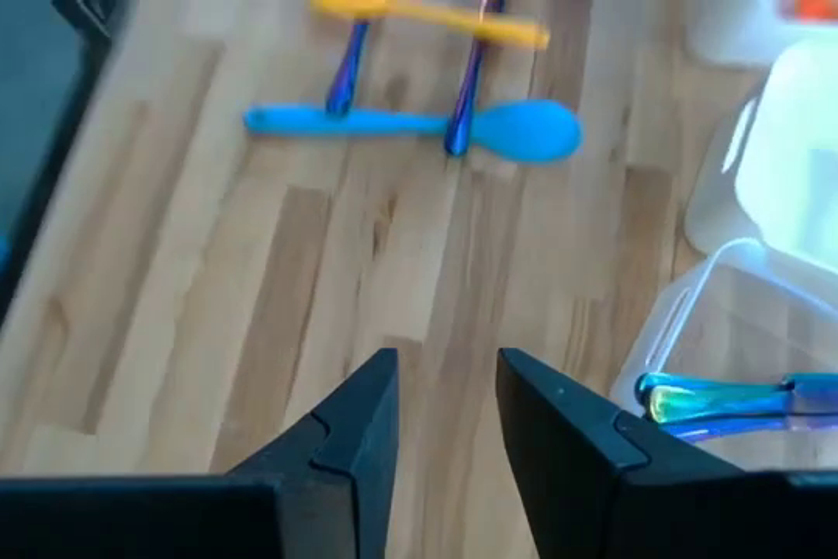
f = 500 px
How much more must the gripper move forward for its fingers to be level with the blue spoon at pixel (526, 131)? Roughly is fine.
about 33 cm
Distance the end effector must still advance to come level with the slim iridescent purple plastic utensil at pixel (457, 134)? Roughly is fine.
about 32 cm
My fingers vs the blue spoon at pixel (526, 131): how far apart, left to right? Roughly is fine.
9 cm to the right
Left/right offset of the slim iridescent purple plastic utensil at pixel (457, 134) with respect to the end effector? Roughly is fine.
3 cm to the right
